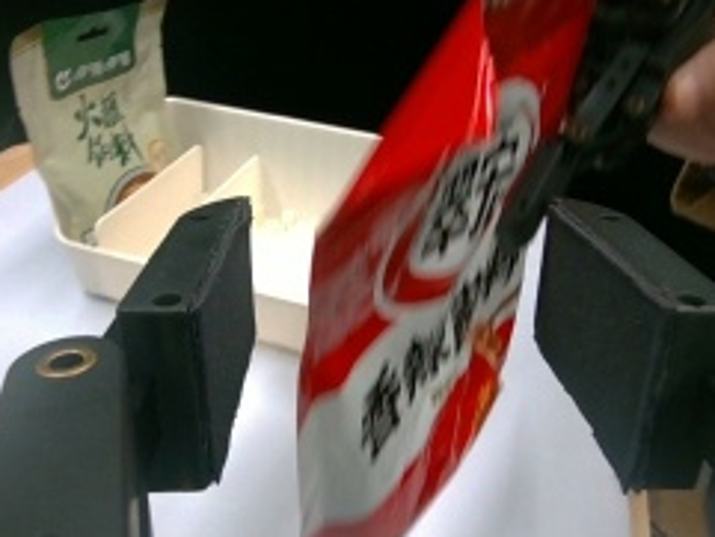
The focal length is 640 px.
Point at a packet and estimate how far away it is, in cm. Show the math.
Position in the image: (87, 57)
Edges: (83, 16), (121, 196)
Size in pixels = √((121 - 83)² + (196 - 16)²) = 184 px
True size ≈ 11.6 cm
Depth = focal length × true size / size in pixels = 640 × 11.6 / 184 = 40.3 cm
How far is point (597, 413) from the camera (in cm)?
9.0
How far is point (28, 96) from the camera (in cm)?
36.4
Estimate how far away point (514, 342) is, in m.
0.422
